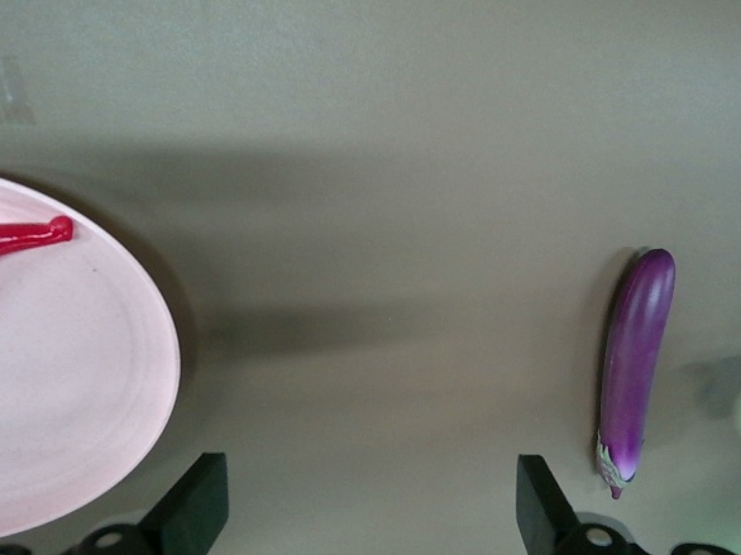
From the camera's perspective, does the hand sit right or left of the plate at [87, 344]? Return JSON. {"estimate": "right"}
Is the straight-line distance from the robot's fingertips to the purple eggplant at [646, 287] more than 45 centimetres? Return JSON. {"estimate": false}
